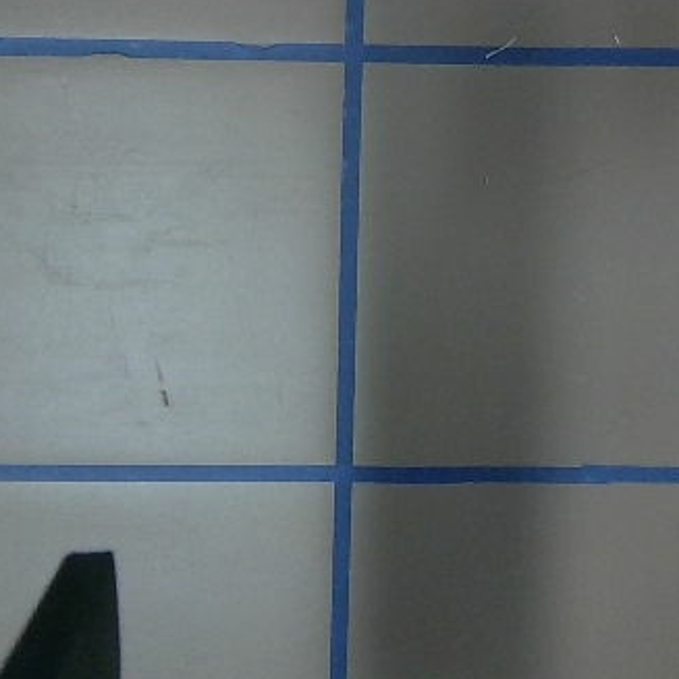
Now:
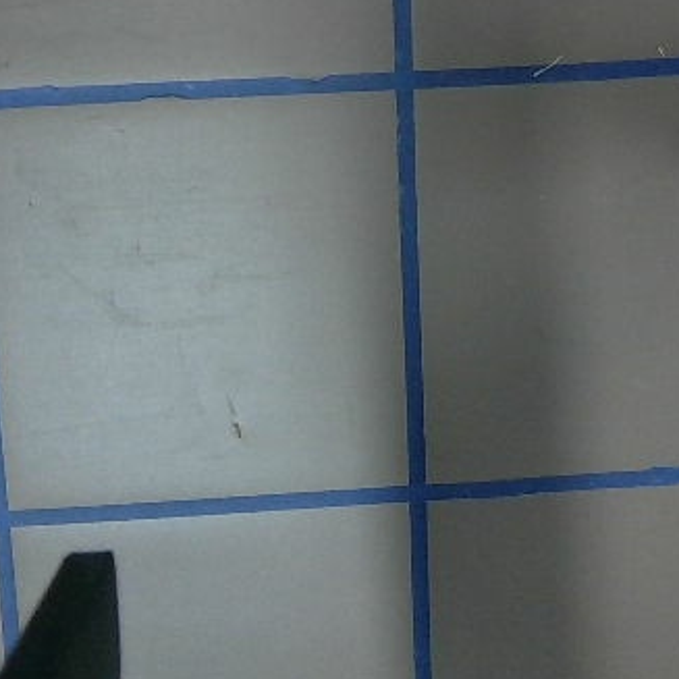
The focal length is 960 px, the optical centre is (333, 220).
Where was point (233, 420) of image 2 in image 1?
[161, 387]
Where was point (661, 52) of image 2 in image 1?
[617, 42]
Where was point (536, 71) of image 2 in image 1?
[489, 53]
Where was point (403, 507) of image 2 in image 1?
[328, 487]
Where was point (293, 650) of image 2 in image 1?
[209, 625]
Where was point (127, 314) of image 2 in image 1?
[59, 272]
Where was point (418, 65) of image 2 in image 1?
[369, 38]
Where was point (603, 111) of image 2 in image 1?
[554, 97]
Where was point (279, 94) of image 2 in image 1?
[225, 59]
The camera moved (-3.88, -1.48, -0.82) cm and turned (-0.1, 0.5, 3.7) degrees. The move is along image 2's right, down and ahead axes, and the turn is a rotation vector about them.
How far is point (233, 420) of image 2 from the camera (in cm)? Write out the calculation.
In image 1: (161, 387)
Lens distortion: small
With the camera's turn undone = (161, 387) rotated by (0.1, -0.5, -3.7) degrees = (164, 397)
Parallax in x = 164 - 233 = -69 px
Pixels from centre = 164 - 333 = -169 px
Depth = (focal length × move right - pixels from centre × move ahead) / parallax = (960 × (-3.88) - (-169) × (-0.82)) / (-69) = (-3724.8 - 138.58) / (-69) = -3863.38 / (-69) = 56.0 cm
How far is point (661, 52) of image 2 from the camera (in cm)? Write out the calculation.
In image 1: (617, 42)
Lens distortion: small
With the camera's turn undone = (617, 42) rotated by (0.1, -0.5, -3.7) degrees = (596, 23)
Parallax in x = 596 - 661 = -65 px
Pixels from centre = 596 - 333 = 263 px
Depth = (focal length × move right - pixels from centre × move ahead) / parallax = (960 × (-3.88) - 263 × (-0.82)) / (-65) = (-3724.8 - (-215.66)) / (-65) = -3509.14 / (-65) = 54.0 cm
